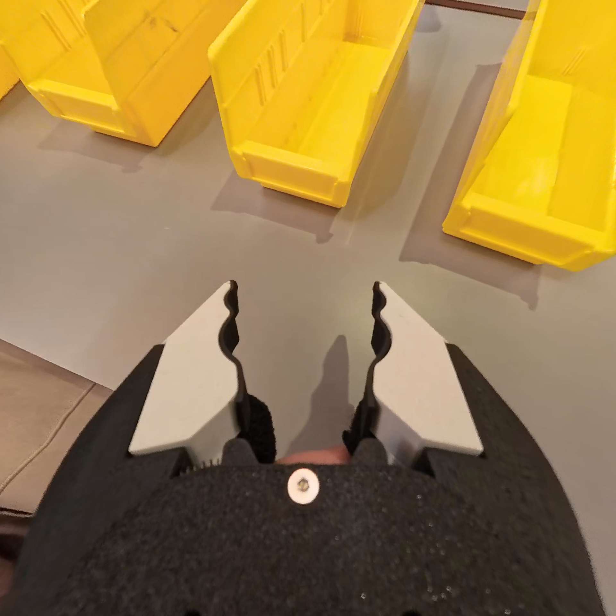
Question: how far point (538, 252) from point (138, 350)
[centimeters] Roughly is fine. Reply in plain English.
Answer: The distance from point (538, 252) to point (138, 350) is 30 centimeters.

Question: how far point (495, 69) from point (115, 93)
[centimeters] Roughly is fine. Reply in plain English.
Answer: The distance from point (495, 69) to point (115, 93) is 40 centimeters.

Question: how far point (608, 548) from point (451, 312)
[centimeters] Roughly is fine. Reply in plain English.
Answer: The distance from point (608, 548) to point (451, 312) is 16 centimeters.

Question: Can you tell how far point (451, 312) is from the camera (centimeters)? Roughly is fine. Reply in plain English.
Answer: The distance from the camera to point (451, 312) is 20 centimeters.

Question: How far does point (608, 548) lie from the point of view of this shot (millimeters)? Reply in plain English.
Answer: In this image, the depth of point (608, 548) is roughly 149 millimeters.

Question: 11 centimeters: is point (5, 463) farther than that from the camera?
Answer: Yes

